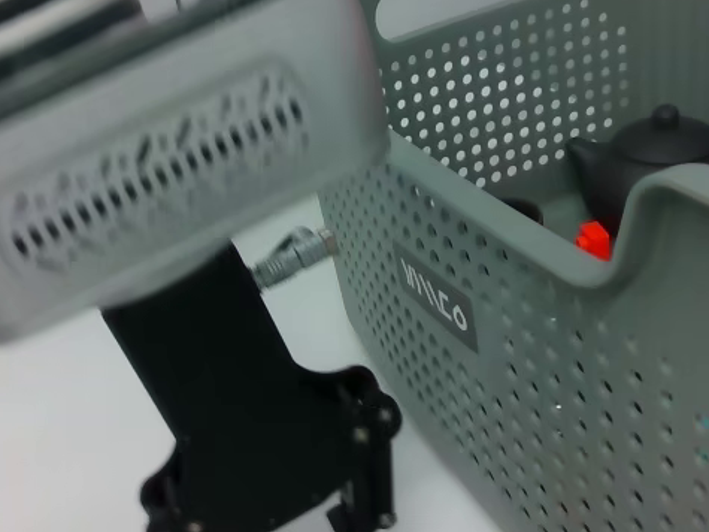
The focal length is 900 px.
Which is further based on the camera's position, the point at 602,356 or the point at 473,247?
the point at 473,247

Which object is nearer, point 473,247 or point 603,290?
point 603,290

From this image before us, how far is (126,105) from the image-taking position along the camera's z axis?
16.6 cm

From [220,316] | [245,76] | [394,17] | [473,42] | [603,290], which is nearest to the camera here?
[245,76]

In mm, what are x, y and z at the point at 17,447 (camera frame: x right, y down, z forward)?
(-164, 88, 440)

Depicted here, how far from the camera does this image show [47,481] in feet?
1.364

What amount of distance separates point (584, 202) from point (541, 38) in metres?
0.097

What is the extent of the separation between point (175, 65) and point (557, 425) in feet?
0.518

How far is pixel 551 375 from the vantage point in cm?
25.7

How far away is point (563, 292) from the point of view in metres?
0.231

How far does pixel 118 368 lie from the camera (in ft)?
1.576

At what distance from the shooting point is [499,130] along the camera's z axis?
501 mm

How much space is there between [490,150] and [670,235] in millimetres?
325

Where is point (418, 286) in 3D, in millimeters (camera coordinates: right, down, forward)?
(23, 7, 321)

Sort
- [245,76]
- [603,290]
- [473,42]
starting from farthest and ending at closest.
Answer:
[473,42] → [603,290] → [245,76]

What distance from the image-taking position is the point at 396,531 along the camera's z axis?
0.357 meters

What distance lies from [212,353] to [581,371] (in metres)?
0.098

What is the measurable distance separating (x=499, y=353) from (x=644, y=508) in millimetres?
60

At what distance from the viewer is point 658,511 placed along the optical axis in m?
0.237

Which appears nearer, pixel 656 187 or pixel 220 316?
pixel 656 187

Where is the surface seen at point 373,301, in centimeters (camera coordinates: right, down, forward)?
(0.8, 1.5, 38.8)

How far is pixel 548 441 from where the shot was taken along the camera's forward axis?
0.898 feet

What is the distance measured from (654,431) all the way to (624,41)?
0.332 meters
